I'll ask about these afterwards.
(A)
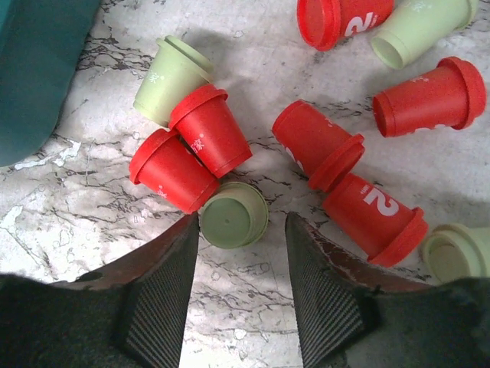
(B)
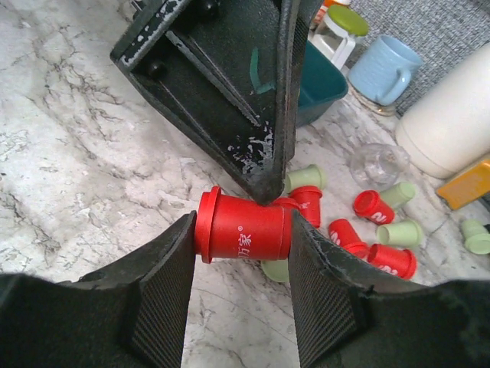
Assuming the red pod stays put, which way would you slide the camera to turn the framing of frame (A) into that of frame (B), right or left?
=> left
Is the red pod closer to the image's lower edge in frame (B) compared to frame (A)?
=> yes
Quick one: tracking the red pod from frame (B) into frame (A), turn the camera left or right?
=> left
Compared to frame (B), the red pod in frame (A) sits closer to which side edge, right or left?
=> left
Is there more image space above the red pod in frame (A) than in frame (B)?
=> no
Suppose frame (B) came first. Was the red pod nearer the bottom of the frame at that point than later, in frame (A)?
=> yes
